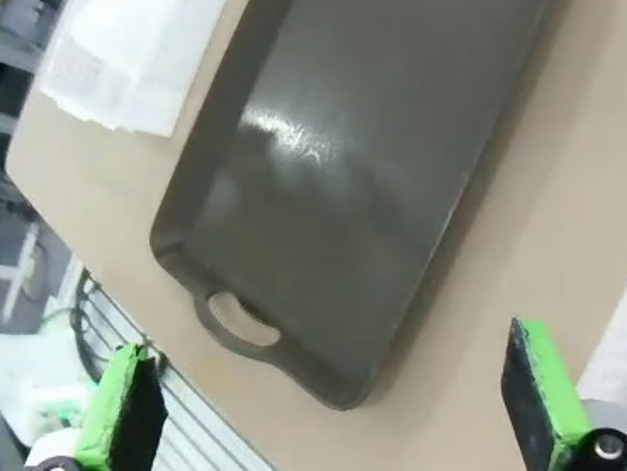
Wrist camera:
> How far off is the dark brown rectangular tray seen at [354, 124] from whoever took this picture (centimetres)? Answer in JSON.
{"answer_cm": 48.4}
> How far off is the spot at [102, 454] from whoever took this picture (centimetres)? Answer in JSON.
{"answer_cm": 10.5}
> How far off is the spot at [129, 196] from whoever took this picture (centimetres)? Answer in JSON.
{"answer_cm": 66.5}
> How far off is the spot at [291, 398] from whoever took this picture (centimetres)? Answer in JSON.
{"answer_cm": 49.1}
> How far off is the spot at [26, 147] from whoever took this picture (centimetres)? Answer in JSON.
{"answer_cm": 87.0}
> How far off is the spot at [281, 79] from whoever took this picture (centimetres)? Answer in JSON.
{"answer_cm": 54.1}
